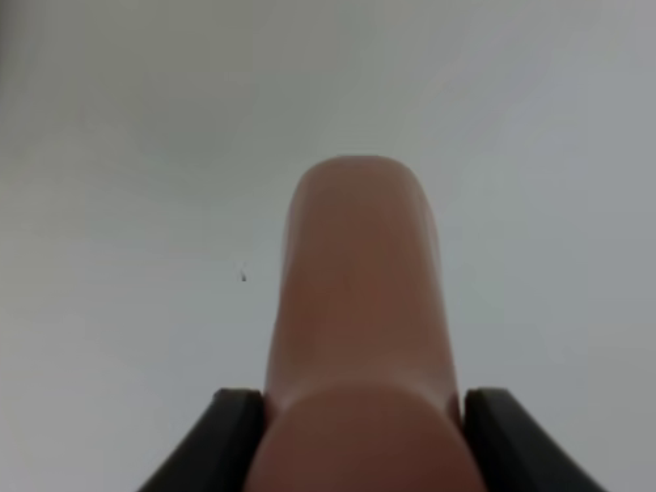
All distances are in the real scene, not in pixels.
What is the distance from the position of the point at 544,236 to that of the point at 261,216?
0.294 feet

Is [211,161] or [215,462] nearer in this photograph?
[215,462]

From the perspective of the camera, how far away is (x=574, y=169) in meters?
0.241

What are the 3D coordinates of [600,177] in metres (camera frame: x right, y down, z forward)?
(0.084, -0.021, 0.244)

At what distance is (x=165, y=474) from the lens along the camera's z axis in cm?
9.5

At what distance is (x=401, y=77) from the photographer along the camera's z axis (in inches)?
8.73

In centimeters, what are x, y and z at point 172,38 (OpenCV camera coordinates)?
(-4.1, -5.5, 21.1)

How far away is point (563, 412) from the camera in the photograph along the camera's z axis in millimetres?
284

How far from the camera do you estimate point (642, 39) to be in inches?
8.86

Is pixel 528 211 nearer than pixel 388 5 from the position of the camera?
No

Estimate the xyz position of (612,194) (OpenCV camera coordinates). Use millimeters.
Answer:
(89, -16, 247)

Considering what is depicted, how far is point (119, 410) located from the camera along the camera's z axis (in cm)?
26.2

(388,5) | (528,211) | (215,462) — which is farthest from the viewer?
(528,211)

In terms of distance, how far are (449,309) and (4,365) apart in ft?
0.461

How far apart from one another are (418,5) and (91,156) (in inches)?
3.91

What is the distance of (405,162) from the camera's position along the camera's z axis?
23.3 cm

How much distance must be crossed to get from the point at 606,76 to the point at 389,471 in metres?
0.168

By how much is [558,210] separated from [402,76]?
2.67 inches

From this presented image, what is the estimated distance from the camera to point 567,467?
0.312 ft

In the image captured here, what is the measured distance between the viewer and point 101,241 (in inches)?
9.27

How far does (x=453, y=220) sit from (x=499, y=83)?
44 mm

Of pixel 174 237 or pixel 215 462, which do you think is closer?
pixel 215 462

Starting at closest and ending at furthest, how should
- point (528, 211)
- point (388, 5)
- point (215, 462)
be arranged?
point (215, 462)
point (388, 5)
point (528, 211)
